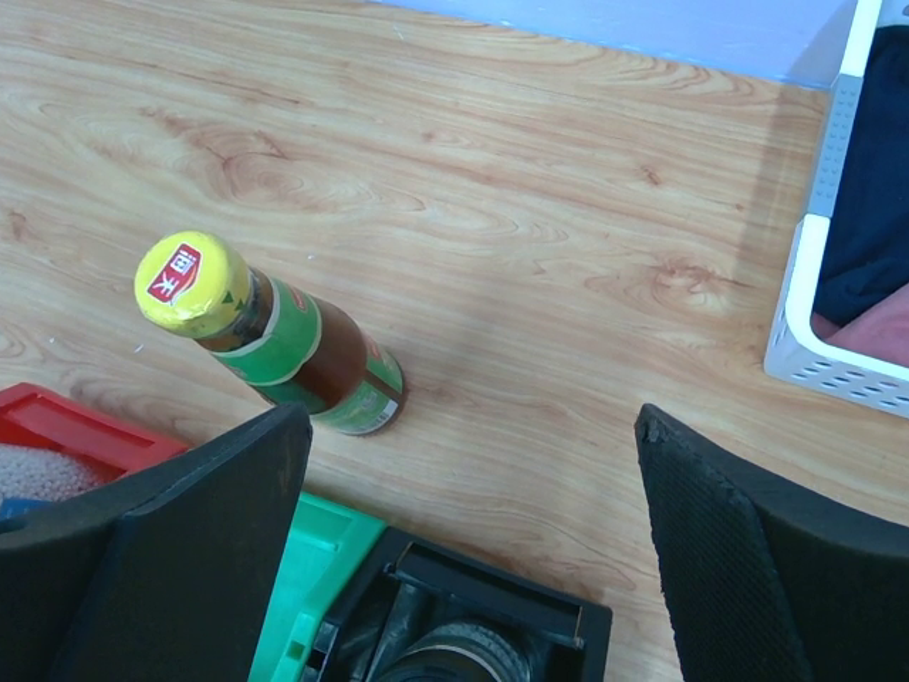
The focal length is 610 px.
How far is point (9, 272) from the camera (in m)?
0.420
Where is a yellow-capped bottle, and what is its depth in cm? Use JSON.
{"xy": [276, 334], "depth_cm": 21.7}
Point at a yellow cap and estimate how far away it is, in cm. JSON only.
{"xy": [192, 273], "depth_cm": 18.5}
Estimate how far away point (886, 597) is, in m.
0.051
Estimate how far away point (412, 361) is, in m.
0.369
